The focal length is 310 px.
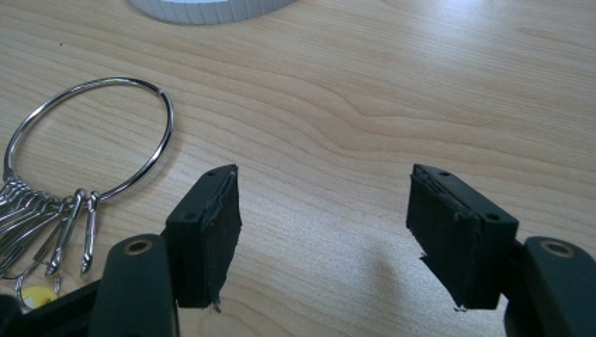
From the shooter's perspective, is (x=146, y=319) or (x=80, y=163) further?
(x=80, y=163)

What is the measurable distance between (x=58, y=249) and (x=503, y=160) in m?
0.204

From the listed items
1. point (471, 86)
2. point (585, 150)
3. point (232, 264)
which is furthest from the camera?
point (471, 86)

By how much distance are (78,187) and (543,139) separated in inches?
9.13

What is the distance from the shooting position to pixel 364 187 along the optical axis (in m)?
0.142

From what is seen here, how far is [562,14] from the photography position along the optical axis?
0.661ft

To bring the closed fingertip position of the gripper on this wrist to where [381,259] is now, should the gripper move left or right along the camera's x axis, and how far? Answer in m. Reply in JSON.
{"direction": "right", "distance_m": 0.026}

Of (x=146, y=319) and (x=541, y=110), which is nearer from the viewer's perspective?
(x=146, y=319)

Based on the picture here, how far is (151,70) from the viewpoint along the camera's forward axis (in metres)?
0.191

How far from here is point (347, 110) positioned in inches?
6.59

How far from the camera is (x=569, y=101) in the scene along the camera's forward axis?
0.536 feet

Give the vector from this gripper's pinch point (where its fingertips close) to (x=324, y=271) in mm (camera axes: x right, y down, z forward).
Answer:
(2, 35, 11)

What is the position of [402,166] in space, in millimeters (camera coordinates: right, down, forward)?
(51, -1, 147)

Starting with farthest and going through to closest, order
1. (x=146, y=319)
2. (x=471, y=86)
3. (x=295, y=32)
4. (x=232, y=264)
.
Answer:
1. (x=295, y=32)
2. (x=471, y=86)
3. (x=232, y=264)
4. (x=146, y=319)

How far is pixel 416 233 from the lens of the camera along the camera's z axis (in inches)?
3.70

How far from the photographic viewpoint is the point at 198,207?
70 millimetres

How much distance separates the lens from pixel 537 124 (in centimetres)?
15.7

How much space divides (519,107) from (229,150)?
0.156m

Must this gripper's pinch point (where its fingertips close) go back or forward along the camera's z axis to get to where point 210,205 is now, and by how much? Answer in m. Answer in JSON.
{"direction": "back", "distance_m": 0.040}

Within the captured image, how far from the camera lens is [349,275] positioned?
12.2cm

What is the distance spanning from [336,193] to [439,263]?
65mm

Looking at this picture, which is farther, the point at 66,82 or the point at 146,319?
the point at 66,82

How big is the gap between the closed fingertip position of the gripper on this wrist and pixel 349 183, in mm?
35

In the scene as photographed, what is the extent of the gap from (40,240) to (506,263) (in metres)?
0.172

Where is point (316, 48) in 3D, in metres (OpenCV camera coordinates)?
(0.012, -0.077, 0.195)

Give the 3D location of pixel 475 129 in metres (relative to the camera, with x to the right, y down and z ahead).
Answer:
(0.092, -0.020, 0.156)

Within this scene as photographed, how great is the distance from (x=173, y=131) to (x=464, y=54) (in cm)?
17.8
